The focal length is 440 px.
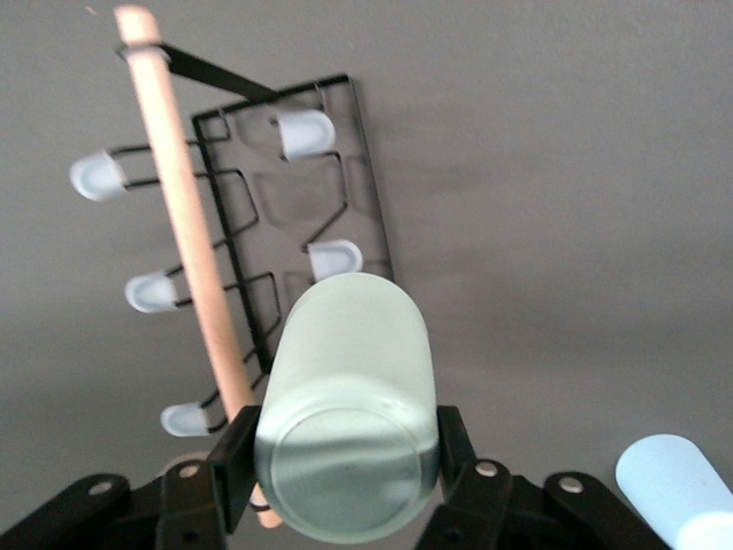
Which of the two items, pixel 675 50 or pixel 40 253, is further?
pixel 40 253

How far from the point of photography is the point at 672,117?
1.066 feet

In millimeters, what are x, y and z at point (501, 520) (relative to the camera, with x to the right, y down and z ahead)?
(28, 52, 93)

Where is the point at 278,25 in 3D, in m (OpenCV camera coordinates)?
(-0.068, -0.189, 0.331)

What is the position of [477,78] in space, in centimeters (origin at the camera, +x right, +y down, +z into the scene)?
(8.0, -14.8, 32.9)

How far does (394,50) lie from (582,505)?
32.1 centimetres

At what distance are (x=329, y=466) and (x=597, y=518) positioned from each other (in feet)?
0.22

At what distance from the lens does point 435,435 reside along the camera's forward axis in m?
0.13

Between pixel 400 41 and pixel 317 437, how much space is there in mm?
303

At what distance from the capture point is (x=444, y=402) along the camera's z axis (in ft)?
1.31

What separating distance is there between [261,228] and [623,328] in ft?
1.03

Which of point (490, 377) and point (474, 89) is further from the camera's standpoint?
point (490, 377)

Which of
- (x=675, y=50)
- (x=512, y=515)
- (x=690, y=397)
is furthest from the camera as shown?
(x=690, y=397)

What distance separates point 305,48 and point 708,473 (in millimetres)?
457

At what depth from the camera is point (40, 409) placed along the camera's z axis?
17.22 inches

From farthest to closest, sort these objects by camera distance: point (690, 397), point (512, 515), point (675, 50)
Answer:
point (690, 397)
point (675, 50)
point (512, 515)

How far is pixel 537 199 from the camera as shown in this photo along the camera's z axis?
34.8 centimetres

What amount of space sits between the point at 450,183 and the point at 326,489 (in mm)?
273

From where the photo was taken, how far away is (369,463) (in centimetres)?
12.2

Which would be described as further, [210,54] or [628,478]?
[628,478]

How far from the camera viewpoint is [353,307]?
6.58 inches

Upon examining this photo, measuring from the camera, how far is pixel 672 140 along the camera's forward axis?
0.33m

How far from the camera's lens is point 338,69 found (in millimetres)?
336
